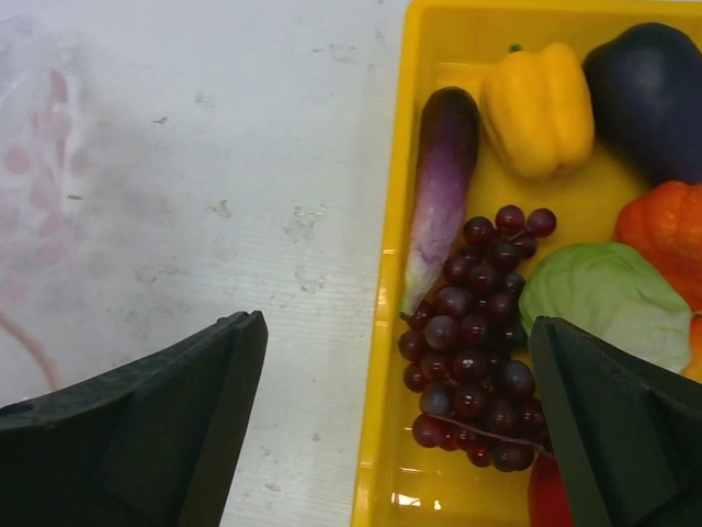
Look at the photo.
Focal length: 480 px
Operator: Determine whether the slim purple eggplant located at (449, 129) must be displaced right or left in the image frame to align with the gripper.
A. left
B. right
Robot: A
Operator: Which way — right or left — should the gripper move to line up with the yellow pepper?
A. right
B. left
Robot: A
